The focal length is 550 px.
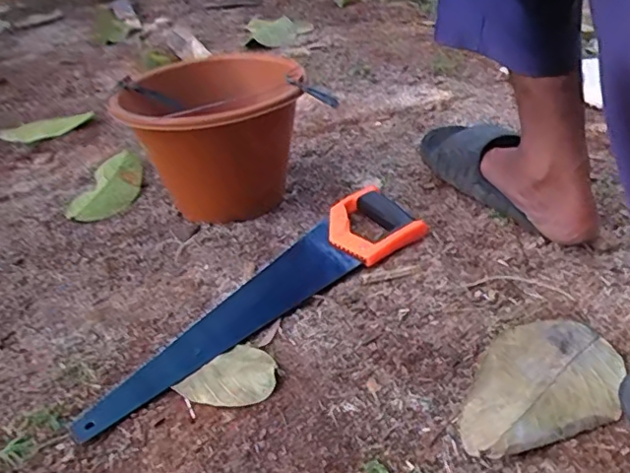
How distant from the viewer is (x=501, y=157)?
69.6cm

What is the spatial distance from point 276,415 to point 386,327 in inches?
5.80

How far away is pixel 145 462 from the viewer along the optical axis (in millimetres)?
444

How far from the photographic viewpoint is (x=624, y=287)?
1.928 feet

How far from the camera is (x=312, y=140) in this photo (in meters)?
0.962

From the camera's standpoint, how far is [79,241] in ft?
2.408

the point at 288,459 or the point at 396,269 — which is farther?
the point at 396,269

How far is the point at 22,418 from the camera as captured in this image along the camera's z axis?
0.485m

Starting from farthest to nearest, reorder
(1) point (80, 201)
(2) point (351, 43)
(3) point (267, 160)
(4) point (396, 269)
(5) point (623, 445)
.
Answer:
(2) point (351, 43) > (1) point (80, 201) > (3) point (267, 160) > (4) point (396, 269) > (5) point (623, 445)

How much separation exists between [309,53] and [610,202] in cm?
92.1

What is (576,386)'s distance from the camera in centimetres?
46.9

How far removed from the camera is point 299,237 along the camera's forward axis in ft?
2.302

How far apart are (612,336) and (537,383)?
0.112 meters

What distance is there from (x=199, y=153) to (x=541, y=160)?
40.3 cm

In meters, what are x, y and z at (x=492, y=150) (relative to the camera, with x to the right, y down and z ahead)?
(0.230, -0.111, 0.711)

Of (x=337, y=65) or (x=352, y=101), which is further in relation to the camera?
(x=337, y=65)

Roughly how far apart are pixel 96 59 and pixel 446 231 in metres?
1.284

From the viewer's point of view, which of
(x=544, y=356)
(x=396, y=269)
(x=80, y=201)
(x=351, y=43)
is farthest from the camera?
(x=351, y=43)

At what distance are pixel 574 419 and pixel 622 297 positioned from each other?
0.194 meters

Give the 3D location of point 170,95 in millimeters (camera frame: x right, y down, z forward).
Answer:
(-218, -213, 829)

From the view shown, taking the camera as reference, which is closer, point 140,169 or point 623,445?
point 623,445

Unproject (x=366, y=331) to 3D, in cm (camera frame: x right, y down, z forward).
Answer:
(5.2, 9.5, 55.0)

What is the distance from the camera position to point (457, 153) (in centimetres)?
75.8
